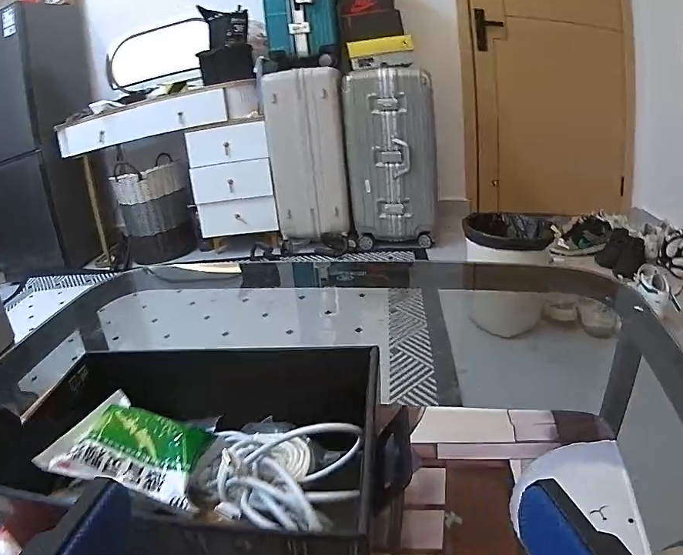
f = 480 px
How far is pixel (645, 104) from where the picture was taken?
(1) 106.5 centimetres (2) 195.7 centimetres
2
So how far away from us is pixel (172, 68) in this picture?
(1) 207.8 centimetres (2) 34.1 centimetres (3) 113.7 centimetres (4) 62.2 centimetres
1
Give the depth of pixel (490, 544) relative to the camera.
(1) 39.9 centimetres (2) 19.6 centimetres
2
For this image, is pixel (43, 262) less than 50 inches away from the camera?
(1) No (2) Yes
1
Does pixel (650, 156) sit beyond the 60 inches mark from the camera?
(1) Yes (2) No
1
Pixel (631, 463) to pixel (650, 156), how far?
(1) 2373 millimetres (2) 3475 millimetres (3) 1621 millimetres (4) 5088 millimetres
1
